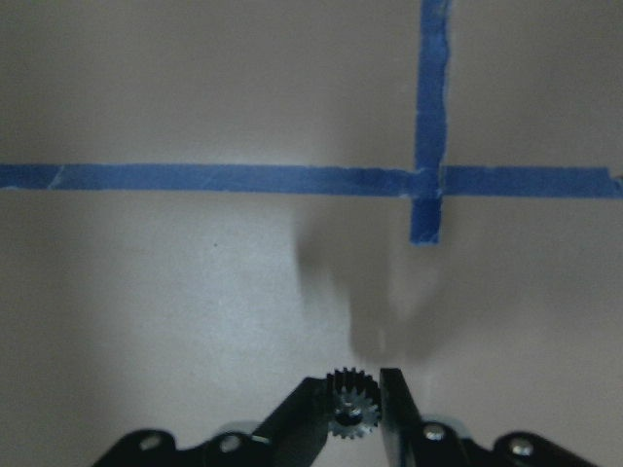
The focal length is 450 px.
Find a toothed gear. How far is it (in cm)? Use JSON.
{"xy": [353, 389], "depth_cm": 14.1}
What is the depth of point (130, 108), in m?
0.162
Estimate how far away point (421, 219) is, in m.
0.156
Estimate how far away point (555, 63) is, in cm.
13.6
